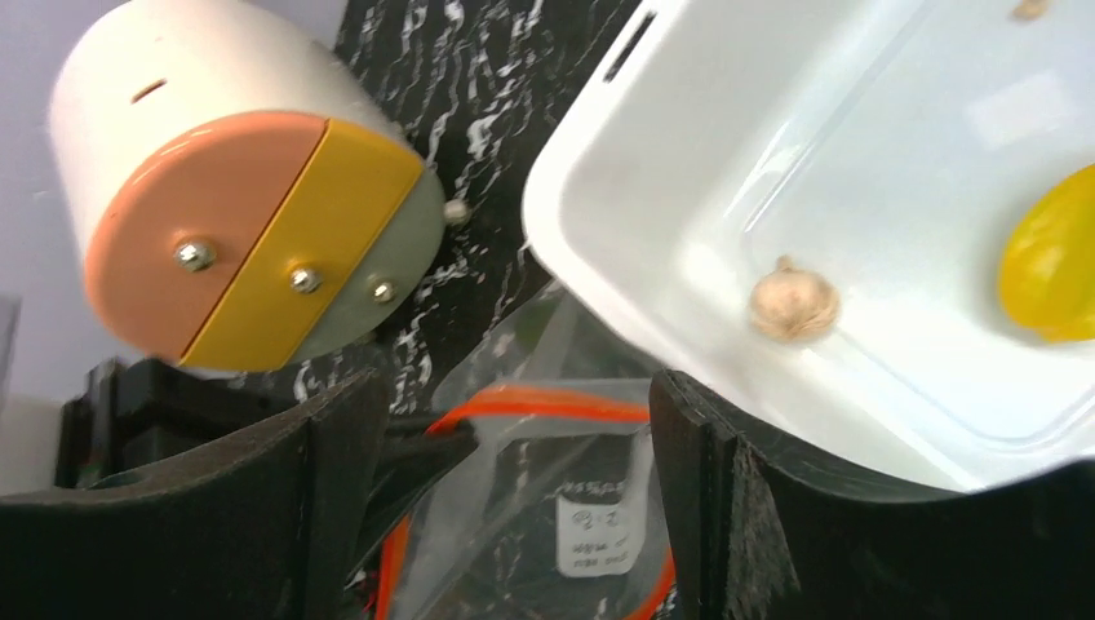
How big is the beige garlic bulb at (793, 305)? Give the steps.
Real size ≈ 4.8 cm
Edges: (758, 282), (829, 329)
Size in pixels = sqrt((829 - 758)^2 + (329 - 282)^2) = 85 px
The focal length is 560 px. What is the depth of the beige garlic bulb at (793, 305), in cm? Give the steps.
Distance = focal length * real size / size in pixels = 560 * 4.8 / 85 = 31.6 cm
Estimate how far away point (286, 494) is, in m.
0.090
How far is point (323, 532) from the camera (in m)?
0.105
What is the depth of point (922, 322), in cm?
31.5
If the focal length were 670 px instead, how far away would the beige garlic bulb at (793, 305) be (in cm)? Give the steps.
Distance = focal length * real size / size in pixels = 670 * 4.8 / 85 = 37.8 cm
